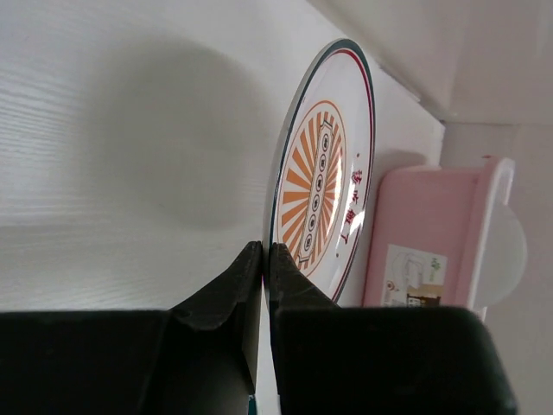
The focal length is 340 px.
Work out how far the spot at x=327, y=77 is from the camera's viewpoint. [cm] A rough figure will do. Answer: 18
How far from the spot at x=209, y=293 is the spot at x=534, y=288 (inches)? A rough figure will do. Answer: 34
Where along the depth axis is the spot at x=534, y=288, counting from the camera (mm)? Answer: 731
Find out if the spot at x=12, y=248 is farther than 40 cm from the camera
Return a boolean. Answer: False
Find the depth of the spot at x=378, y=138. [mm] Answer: 472
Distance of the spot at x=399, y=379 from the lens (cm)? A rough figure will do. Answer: 3
